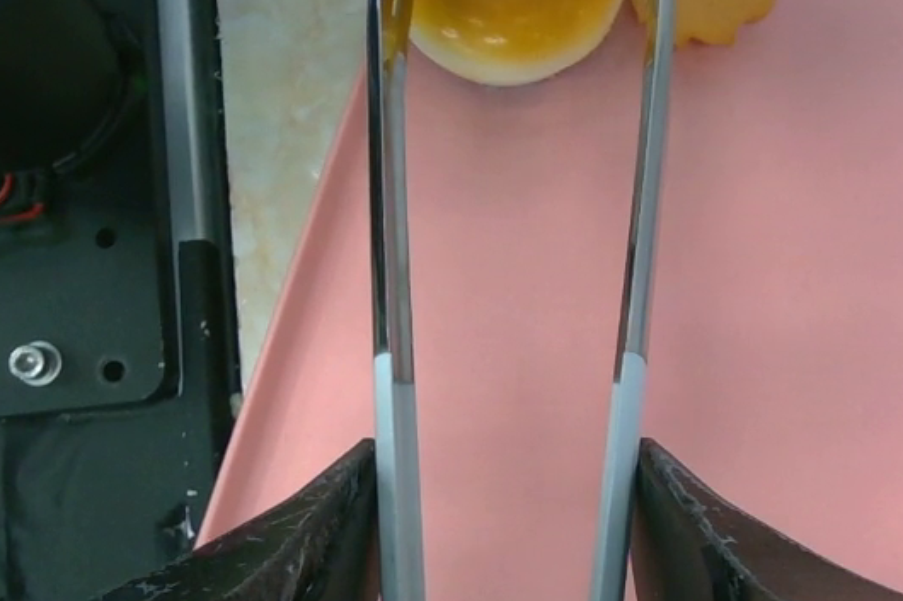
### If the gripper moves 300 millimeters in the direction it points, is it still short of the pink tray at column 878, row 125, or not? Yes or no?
No.

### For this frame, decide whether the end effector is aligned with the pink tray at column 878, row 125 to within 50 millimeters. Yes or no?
No.

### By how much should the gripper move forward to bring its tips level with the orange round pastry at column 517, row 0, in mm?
Still 127 millimeters.

